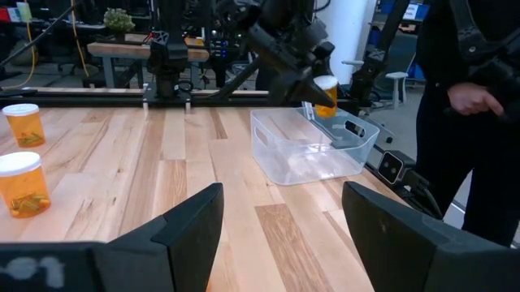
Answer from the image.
Input: Estimate the left/right move needed to align the gripper with the white cap near x=20, y=162. (Unit: cm) Positive means right.
Output: -28.4
Input: What advance is still needed to bring the fingertips level with the white cap near x=20, y=162? (Unit: cm)
Output: 17.4
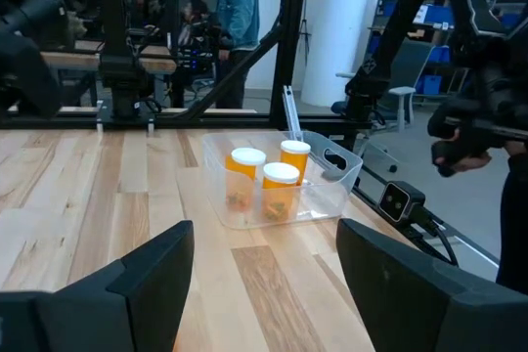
Input: Estimate the left/right move needed to align the gripper with the pill bottle near x=294, y=148. (Unit: cm) Count right as positive.
Output: +6.3
Input: What advance is still needed to bring the fingertips level with the white cap near x=282, y=172? (Unit: cm)
Output: 27.9
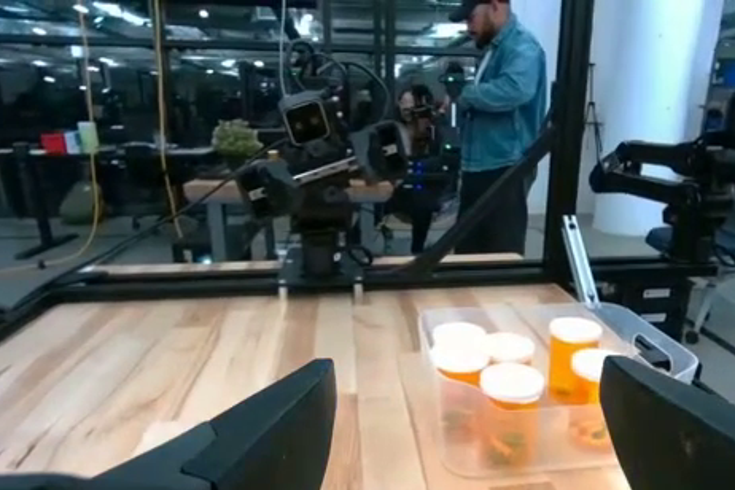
Input: Estimate the left/right move needed to align the gripper with the round white cap near x=509, y=347. (Unit: cm) Positive means right.
Output: +5.7
Input: What advance is still needed to bring the fingertips level with the round white cap near x=509, y=347? (Unit: cm)
Output: 28.7
